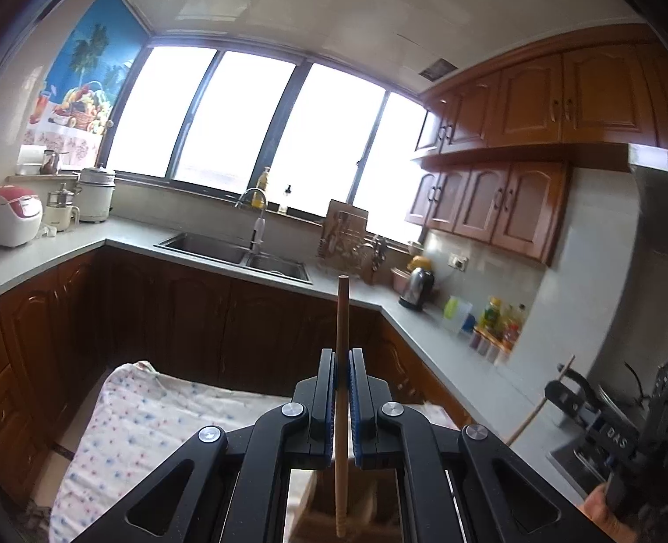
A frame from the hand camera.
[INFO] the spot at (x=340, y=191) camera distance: 179 centimeters
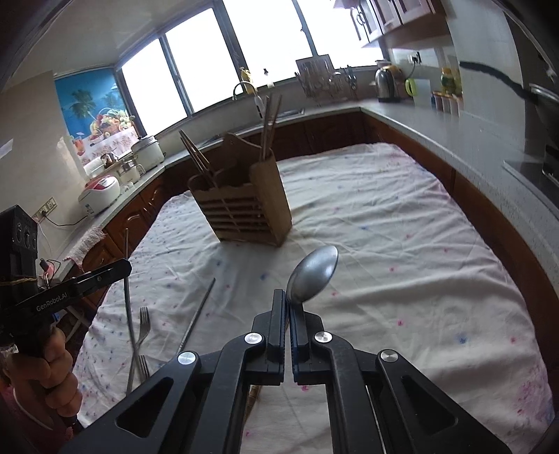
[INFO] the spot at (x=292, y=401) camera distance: 16 centimeters
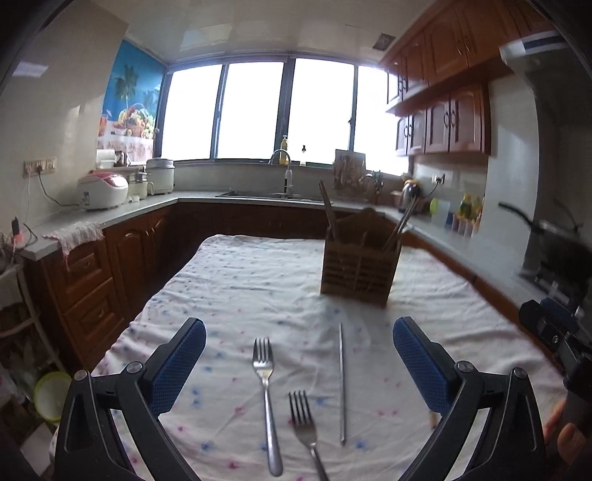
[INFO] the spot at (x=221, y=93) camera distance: 176 centimeters
